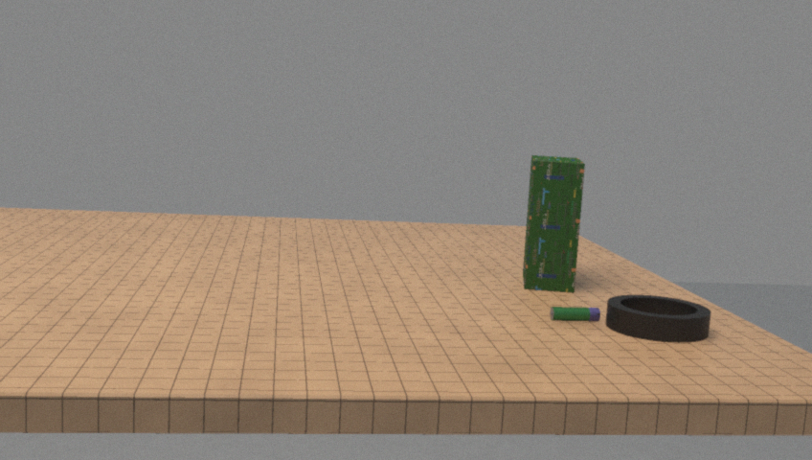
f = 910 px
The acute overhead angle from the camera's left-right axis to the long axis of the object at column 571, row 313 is 8 degrees.
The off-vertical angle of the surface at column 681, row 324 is 0 degrees.
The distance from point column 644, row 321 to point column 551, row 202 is 0.229 metres.
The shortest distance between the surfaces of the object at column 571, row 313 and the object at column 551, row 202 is 0.126 metres.
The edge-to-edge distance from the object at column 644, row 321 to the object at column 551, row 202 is 0.112 metres.
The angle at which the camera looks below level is 9 degrees.
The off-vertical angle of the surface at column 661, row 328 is 0 degrees.
